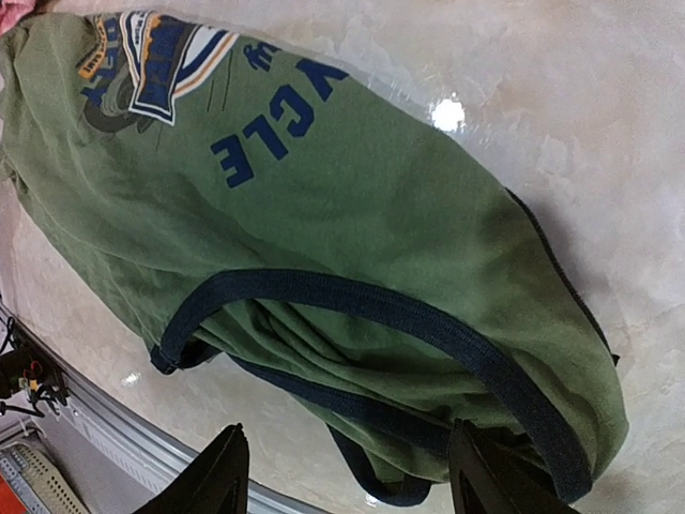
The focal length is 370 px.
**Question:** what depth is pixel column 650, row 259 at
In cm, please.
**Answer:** About 12.9cm from the camera.

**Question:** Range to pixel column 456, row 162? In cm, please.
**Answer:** Somewhere near 14.8cm.

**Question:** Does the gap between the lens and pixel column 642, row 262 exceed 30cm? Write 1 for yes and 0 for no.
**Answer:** 0

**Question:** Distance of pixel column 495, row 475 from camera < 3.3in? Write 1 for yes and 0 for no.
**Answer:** 1

